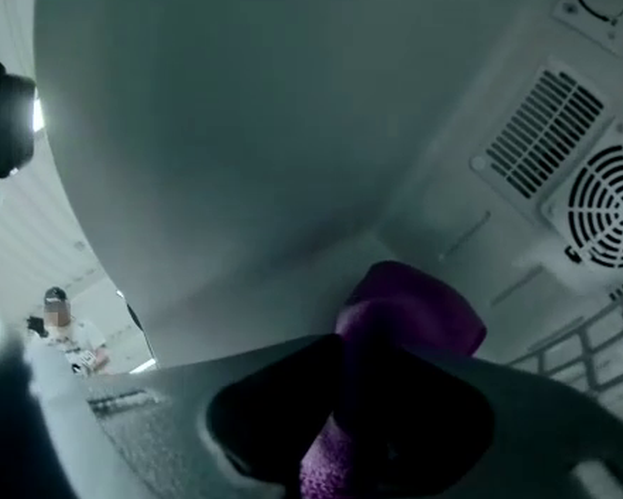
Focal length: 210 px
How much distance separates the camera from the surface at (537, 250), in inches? 4.0
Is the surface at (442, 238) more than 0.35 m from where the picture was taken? no
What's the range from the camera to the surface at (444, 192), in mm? 146
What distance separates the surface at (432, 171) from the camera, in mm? 147
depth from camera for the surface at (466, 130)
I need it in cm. 11.5
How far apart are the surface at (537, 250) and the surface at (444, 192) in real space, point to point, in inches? 3.4
